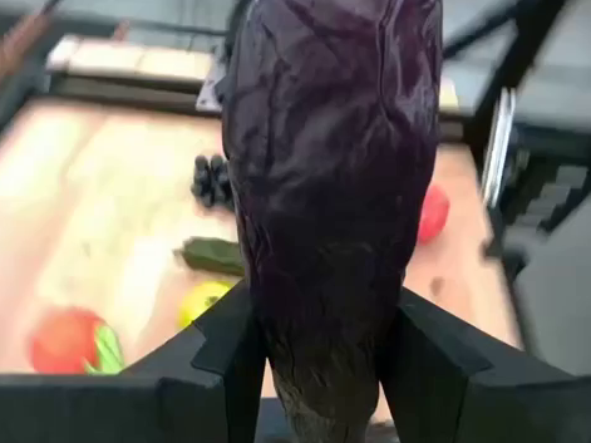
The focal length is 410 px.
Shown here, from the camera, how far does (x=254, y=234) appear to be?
7.4cm

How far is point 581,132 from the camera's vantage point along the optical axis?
27.06 inches

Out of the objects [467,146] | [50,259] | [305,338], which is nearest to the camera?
[305,338]

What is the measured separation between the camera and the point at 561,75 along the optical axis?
246.9 centimetres

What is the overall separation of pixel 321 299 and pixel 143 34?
2782mm

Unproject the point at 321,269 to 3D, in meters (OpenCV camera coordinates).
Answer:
(0.005, 0.009, 0.074)

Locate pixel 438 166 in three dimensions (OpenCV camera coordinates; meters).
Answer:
(0.220, -0.085, 0.638)

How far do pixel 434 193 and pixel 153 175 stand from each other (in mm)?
385

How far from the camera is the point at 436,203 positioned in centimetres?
51.2

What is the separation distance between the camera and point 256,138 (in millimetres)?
66

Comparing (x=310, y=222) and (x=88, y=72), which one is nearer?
(x=310, y=222)

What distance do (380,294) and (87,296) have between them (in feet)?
1.515

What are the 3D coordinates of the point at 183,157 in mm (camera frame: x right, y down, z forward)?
(-168, -96, 603)

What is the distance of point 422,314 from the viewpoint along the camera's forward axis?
8.0 cm

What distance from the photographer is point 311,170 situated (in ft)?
0.215

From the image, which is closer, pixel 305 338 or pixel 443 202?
pixel 305 338

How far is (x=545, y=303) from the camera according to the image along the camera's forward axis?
1.435 m

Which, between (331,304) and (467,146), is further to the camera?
(467,146)

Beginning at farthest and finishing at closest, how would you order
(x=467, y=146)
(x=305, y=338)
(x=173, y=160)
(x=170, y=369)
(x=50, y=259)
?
(x=467, y=146) > (x=173, y=160) > (x=50, y=259) > (x=305, y=338) > (x=170, y=369)

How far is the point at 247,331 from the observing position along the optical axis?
0.075m

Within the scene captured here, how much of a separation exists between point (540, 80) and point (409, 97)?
2848mm

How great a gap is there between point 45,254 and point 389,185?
1.734 ft
